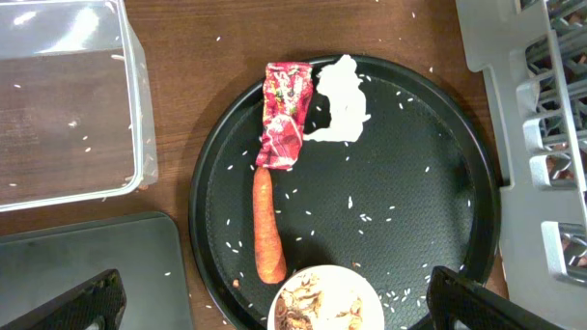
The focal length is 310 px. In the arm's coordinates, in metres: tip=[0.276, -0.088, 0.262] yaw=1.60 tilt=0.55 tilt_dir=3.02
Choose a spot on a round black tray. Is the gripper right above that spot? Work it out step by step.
Round black tray: at (416, 169)
Where the gripper would land: (256, 223)
Gap right in the picture ≈ 0.195 m
Gap up in the picture ≈ 0.064 m
Picture right, in the arm's axes = (cos(yaw), sin(yaw)) = (cos(1.60), sin(1.60)) = (-0.029, 1.000)
Picture up, in the arm's axes = (-sin(yaw), cos(yaw)) = (-1.000, -0.029)
Move = gap right × picture right + gap up × picture up = 0.195 × (-0.029, 1.000) + 0.064 × (-1.000, -0.029) = (-0.070, 0.193) m
Target = tip + move = (0.276, -0.088) + (-0.070, 0.193) = (0.206, 0.105) m
Distance to move = √((-0.070)² + 0.193²) = 0.205 m
Lined up (within 0.02 m)? 0.205 ≥ 0.02, so no
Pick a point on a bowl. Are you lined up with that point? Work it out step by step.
Bowl: at (332, 274)
Where the gripper would land: (256, 223)
Gap right in the picture ≈ 0.083 m
Gap up in the picture ≈ -0.055 m
Picture right, in the arm's axes = (cos(yaw), sin(yaw)) = (cos(1.60), sin(1.60)) = (-0.029, 1.000)
Picture up, in the arm's axes = (-sin(yaw), cos(yaw)) = (-1.000, -0.029)
Move = gap right × picture right + gap up × picture up = 0.083 × (-0.029, 1.000) + (-0.055) × (-1.000, -0.029) = (0.053, 0.085) m
Target = tip + move = (0.276, -0.088) + (0.053, 0.085) = (0.329, -0.003) m
Distance to move = √(0.053² + 0.085²) = 0.100 m
Lined up (within 0.02 m)? 0.100 ≥ 0.02, so no
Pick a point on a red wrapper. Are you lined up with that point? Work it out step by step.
Red wrapper: at (288, 86)
Where the gripper would land: (256, 223)
Gap right in the picture ≈ 0.032 m
Gap up in the picture ≈ 0.152 m
Picture right, in the arm's axes = (cos(yaw), sin(yaw)) = (cos(1.60), sin(1.60)) = (-0.029, 1.000)
Picture up, in the arm's axes = (-sin(yaw), cos(yaw)) = (-1.000, -0.029)
Move = gap right × picture right + gap up × picture up = 0.032 × (-0.029, 1.000) + 0.152 × (-1.000, -0.029) = (-0.153, 0.028) m
Target = tip + move = (0.276, -0.088) + (-0.153, 0.028) = (0.123, -0.060) m
Distance to move = √((-0.153)² + 0.028²) = 0.156 m
Lined up (within 0.02 m)? 0.156 ≥ 0.02, so no
